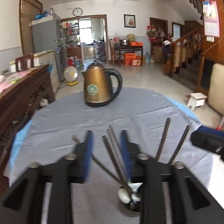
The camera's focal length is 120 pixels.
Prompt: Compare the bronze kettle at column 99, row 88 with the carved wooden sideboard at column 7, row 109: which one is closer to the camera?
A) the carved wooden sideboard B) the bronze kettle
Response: A

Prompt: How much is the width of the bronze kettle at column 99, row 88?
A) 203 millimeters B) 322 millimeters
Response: A

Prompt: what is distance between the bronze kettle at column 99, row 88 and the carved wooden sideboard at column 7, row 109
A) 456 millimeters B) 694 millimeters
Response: A

